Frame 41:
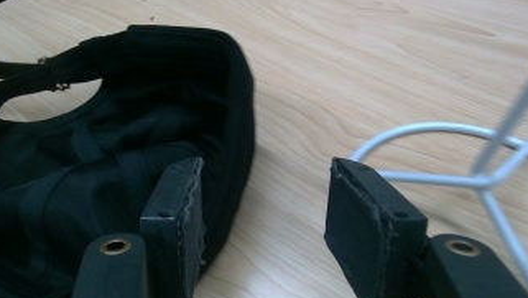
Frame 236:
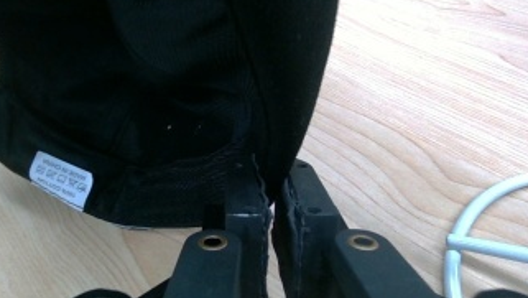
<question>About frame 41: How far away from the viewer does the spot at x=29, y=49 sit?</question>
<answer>~13.6 in</answer>
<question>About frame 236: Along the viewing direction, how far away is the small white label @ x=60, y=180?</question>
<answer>~6.2 in</answer>
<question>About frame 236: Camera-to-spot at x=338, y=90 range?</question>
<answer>~8.7 in</answer>
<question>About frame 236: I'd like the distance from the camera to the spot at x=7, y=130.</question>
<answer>~6.4 in</answer>
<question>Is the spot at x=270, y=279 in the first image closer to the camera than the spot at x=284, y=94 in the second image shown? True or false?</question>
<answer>False</answer>
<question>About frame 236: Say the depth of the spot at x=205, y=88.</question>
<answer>~6.5 in</answer>
